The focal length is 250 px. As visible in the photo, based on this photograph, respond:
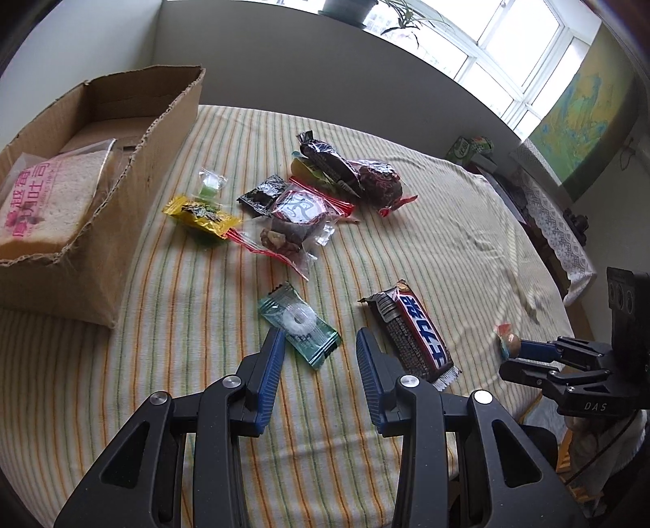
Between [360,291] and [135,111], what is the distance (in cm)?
31.2

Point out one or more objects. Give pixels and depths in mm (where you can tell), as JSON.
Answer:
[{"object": "potted plant", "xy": [349, 8]}, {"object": "green mint candy packet", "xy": [299, 318], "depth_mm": 131}, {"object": "cardboard box", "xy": [134, 170], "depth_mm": 84}, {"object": "dark chocolate bar", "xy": [410, 329], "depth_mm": 133}]

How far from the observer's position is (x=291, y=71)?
1.739ft

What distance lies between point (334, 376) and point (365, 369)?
4.2 centimetres

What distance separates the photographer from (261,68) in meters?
0.501

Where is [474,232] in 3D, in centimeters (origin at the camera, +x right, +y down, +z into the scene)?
(20.8, -5.1, 28.8)

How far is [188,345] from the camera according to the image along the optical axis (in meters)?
0.105

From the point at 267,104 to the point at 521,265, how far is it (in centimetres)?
73.4

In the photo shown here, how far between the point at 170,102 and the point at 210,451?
310 millimetres

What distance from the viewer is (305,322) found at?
131 millimetres

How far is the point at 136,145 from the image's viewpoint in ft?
0.533

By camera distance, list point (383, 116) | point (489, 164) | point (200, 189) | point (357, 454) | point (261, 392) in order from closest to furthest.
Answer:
1. point (261, 392)
2. point (357, 454)
3. point (200, 189)
4. point (383, 116)
5. point (489, 164)

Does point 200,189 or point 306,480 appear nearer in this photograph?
point 306,480

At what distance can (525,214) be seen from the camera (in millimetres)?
866

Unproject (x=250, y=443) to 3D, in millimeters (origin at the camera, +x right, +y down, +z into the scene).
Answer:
(-31, 78, 90)

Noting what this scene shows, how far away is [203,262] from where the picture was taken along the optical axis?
0.133 metres

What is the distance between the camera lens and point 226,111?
246mm

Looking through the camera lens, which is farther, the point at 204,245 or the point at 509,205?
the point at 509,205
